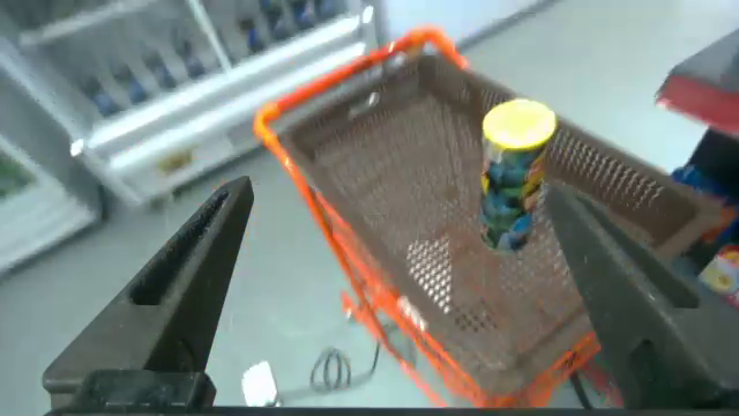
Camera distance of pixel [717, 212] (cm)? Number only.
43
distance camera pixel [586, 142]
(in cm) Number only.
52
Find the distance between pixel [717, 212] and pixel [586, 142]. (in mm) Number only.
167
